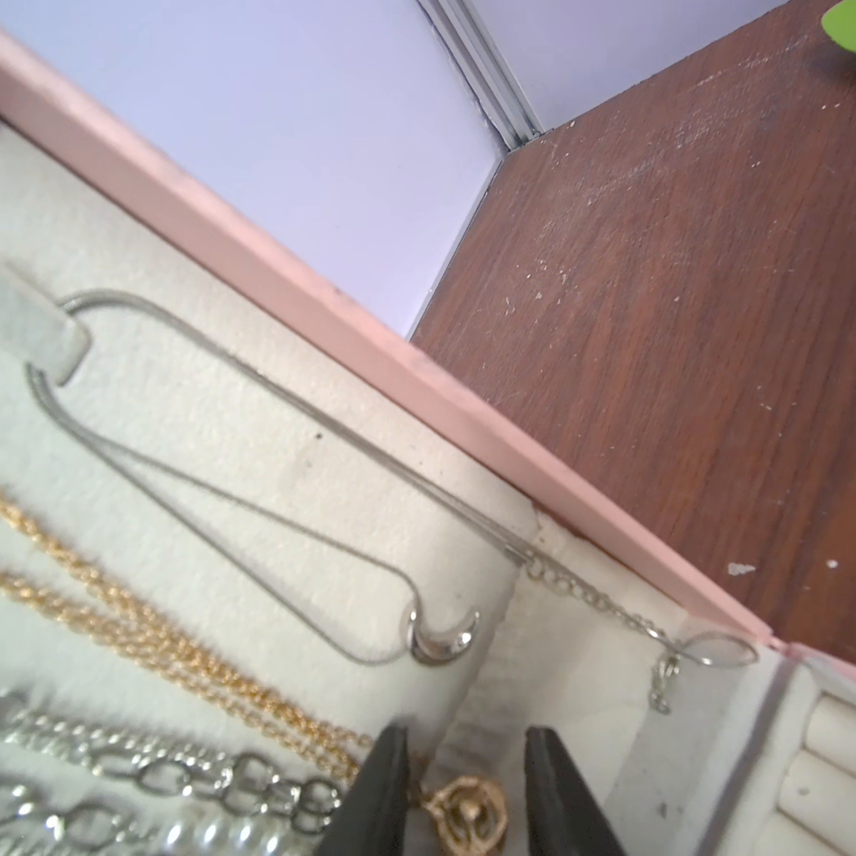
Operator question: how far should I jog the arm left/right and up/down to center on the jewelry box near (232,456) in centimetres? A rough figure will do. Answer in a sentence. To line the gripper up with the jewelry box near (232,456), it should move 4 centimeters left and 5 centimeters up.
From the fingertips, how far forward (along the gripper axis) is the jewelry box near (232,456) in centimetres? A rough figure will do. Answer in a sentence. The forward offset of the jewelry box near (232,456) from the gripper's fingertips along the gripper's pointing direction is 1 centimeter.
